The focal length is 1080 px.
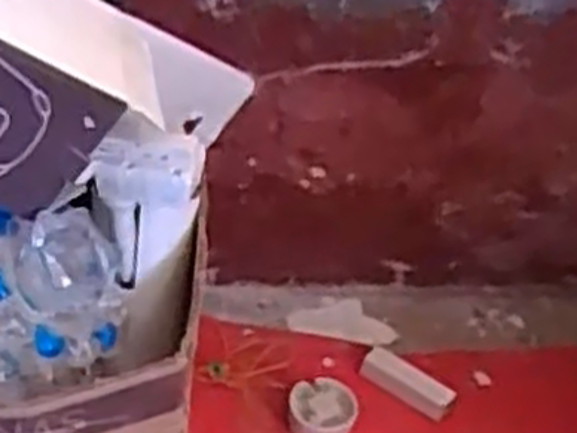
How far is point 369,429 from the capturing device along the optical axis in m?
0.976

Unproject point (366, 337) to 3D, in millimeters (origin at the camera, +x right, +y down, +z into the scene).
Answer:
(72, 117, 1079)

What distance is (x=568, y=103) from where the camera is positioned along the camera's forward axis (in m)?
0.960

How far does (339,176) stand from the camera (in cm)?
98.2

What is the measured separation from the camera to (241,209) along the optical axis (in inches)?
39.26

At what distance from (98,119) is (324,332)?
19.60 inches

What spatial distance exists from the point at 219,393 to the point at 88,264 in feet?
1.026

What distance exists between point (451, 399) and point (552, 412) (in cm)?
8.9

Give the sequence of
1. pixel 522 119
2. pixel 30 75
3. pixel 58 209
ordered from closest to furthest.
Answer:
pixel 30 75, pixel 58 209, pixel 522 119

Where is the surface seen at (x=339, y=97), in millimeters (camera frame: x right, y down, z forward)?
(38, -96, 919)

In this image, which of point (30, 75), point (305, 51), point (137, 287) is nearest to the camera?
point (30, 75)

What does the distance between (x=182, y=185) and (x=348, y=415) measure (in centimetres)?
36.6

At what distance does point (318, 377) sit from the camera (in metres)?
0.982

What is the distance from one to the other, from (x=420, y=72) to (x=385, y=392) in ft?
0.932

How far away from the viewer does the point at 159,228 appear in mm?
706

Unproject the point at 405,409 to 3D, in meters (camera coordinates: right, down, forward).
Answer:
(0.100, 0.172, 0.993)

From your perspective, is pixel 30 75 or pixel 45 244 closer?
pixel 30 75

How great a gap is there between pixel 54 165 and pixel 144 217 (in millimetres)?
86

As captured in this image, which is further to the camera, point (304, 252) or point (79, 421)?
point (304, 252)

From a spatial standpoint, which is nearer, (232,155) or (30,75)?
(30,75)

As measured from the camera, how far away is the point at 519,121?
3.181ft

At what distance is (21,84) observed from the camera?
588 mm

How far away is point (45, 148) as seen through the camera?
61.9cm
